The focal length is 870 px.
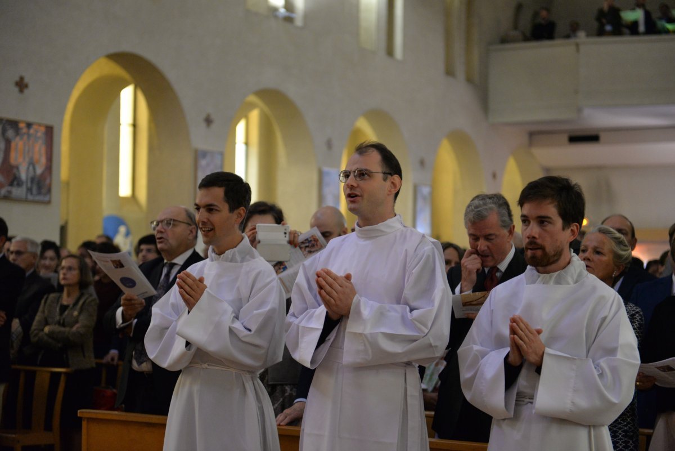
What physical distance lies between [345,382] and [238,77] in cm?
1022

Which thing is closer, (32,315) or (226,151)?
(32,315)

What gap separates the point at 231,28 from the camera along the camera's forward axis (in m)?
13.1

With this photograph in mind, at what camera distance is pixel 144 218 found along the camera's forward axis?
17.2 metres

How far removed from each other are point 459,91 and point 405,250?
54.7 ft

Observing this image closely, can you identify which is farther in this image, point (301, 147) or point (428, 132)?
point (428, 132)

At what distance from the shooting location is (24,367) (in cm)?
712

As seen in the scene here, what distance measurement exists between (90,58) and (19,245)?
3.53 m

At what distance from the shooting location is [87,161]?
1517 centimetres

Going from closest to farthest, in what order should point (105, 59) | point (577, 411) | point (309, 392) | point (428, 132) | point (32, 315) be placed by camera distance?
point (577, 411) < point (309, 392) < point (32, 315) < point (105, 59) < point (428, 132)

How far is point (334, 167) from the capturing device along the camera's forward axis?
50.7 feet

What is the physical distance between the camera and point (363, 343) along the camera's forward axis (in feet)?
11.3

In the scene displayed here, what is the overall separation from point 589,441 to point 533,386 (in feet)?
0.90

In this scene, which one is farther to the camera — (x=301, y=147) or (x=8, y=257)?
(x=301, y=147)

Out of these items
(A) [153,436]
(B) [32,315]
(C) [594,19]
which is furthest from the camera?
(C) [594,19]

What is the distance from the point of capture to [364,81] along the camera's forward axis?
53.5 ft

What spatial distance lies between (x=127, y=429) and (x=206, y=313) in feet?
4.76

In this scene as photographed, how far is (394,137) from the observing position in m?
17.6

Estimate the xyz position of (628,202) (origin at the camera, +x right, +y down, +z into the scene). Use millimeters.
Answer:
(7981, -632, 23766)

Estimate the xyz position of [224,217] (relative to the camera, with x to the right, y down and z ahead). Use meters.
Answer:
(-0.51, -0.04, 3.94)

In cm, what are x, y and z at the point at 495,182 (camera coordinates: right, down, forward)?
(385, -106, 2117)

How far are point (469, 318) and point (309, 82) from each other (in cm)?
1118

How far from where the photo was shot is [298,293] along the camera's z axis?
3795 mm
